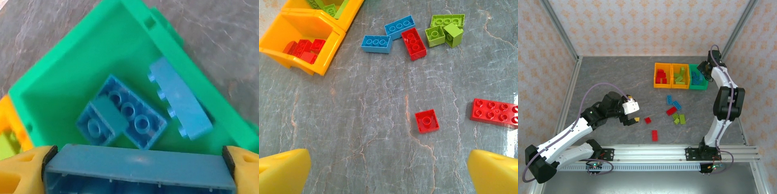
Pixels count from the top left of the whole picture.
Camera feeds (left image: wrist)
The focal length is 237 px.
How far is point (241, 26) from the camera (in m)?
0.195
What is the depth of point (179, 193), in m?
0.071
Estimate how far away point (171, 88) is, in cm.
17.6
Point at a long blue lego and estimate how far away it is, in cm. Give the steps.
Pixel: (139, 169)
Opposite edges: (44, 181), (234, 181)
Span in the image = 234 - 44 = 190 px
Physical span ≈ 6.1 cm
Depth = focal length × physical span / span in the image = 237 × 6.1 / 190 = 7.6 cm
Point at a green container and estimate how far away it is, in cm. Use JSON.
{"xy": [80, 58], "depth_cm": 17.3}
